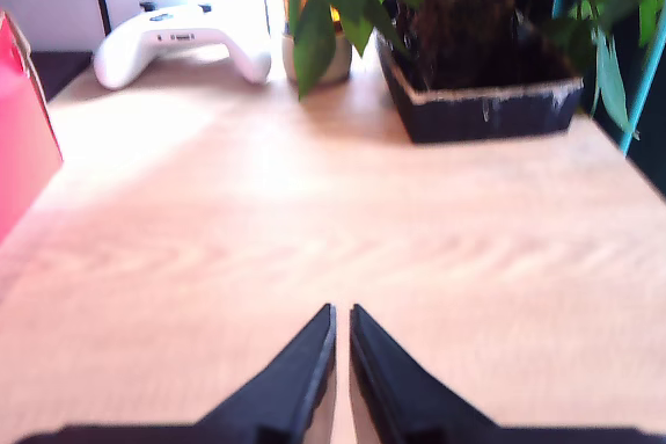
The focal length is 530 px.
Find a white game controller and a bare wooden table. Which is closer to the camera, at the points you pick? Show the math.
White game controller: at (177, 44), depth ~ 48.6 cm
Bare wooden table: at (305, 230), depth ~ 31.2 cm
Compare the depths: 31.2 < 48.6
Closer to the camera: bare wooden table
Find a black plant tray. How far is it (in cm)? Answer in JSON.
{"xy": [489, 102], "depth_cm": 35.5}
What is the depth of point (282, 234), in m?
0.309
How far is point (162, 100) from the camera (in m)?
0.458
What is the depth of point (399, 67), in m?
0.413
